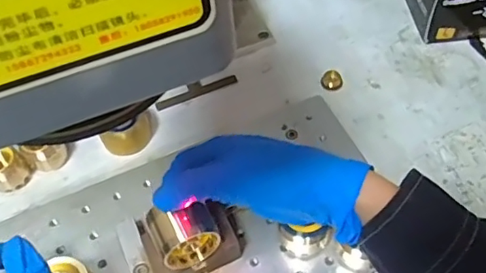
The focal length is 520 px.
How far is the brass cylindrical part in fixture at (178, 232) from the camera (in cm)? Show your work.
Edges: (149, 236), (221, 236)
Physical size ≈ 4.8 cm
Size in pixels = 221 - 149 = 72 px
Depth = focal length · physical size / size in pixels = 520 · 4.8 / 72 = 34.7 cm
